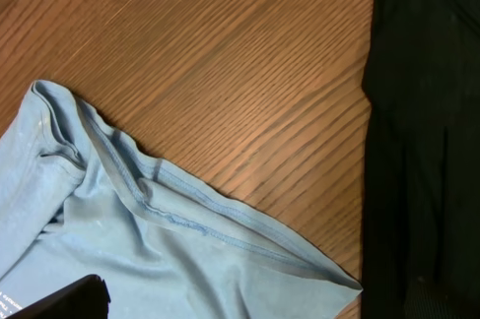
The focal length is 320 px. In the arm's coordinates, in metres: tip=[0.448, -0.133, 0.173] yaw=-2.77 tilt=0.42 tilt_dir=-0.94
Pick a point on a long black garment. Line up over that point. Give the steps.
Long black garment: pixel (468, 84)
Going straight down, the gripper lands at: (281, 211)
Offset right in the image ≈ 0.145 m
Offset up in the image ≈ 0.102 m
Image right, in the arm's axes = (cos(yaw), sin(yaw)) = (cos(-2.77), sin(-2.77)) = (-0.932, -0.363)
Image up, in the arm's axes = (-sin(yaw), cos(yaw)) = (0.363, -0.932)
Move = offset right × image right + offset up × image up = 0.145 × (-0.932, -0.363) + 0.102 × (0.363, -0.932) = (-0.098, -0.148) m
New position = tip + move = (0.448, -0.133) + (-0.098, -0.148) = (0.350, -0.281) m
Length of the move = √((-0.098)² + (-0.148)²) = 0.178 m
Already lined up (within 0.02 m)? 0.178 ≥ 0.02, so no
